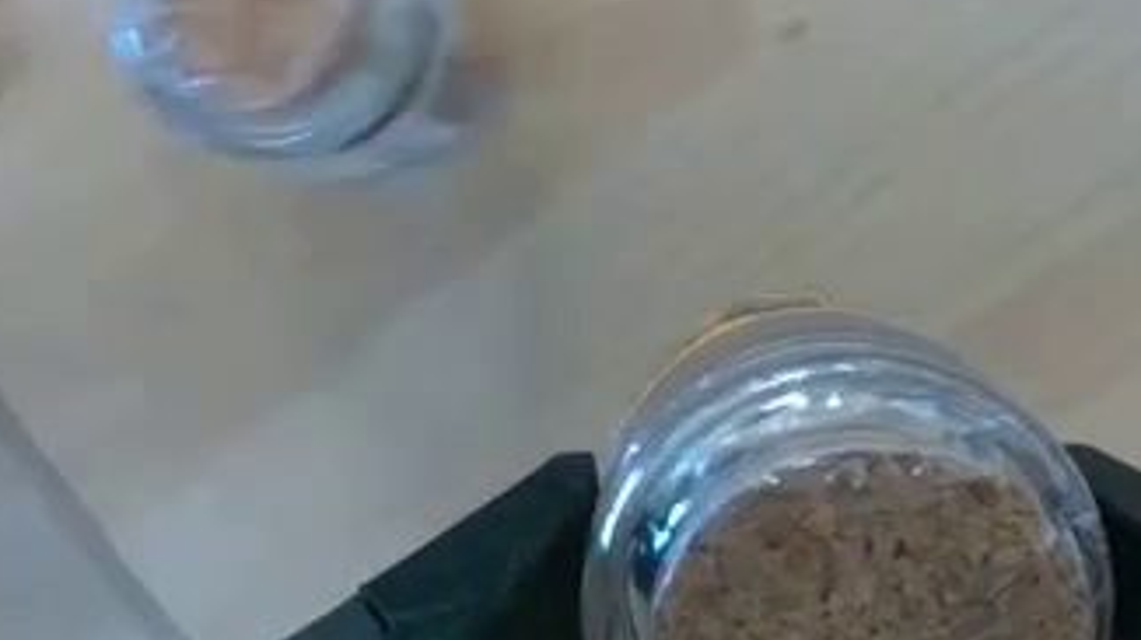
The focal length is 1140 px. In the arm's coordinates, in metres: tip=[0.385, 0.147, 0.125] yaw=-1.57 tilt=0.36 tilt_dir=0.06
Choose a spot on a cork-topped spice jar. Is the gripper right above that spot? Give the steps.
Cork-topped spice jar: at (848, 627)
Spot straight below the gripper: (815, 500)
Offset right in the image: about 0.000 m
Offset up in the image: about -0.004 m
Image right, in the arm's axes = (cos(yaw), sin(yaw)) = (cos(-1.57), sin(-1.57)) = (0.001, -1.000)
Image up, in the arm's axes = (-sin(yaw), cos(yaw)) = (1.000, 0.001)
Move = offset right * image right + offset up * image up = 0.000 * (0.001, -1.000) + (-0.004) * (1.000, 0.001) = (-0.004, 0.000) m
Target = tip + move = (0.385, 0.147) + (-0.004, 0.000) = (0.381, 0.147) m
Length of the move = sqrt((-0.004)^2 + 0.000^2) = 0.004 m
Lined up (within 0.02 m)? 0.004 < 0.02, so yes
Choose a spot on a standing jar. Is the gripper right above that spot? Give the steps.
Standing jar: at (278, 8)
Spot straight below the gripper: (815, 500)
Offset right in the image: about -0.064 m
Offset up in the image: about 0.056 m
Image right, in the arm's axes = (cos(yaw), sin(yaw)) = (cos(-1.57), sin(-1.57)) = (0.001, -1.000)
Image up, in the arm's axes = (-sin(yaw), cos(yaw)) = (1.000, 0.001)
Move = offset right * image right + offset up * image up = -0.064 * (0.001, -1.000) + 0.056 * (1.000, 0.001) = (0.056, 0.064) m
Target = tip + move = (0.385, 0.147) + (0.056, 0.064) = (0.441, 0.211) m
Length of the move = sqrt(0.056^2 + 0.064^2) = 0.085 m
Lined up (within 0.02 m)? 0.085 >= 0.02, so no
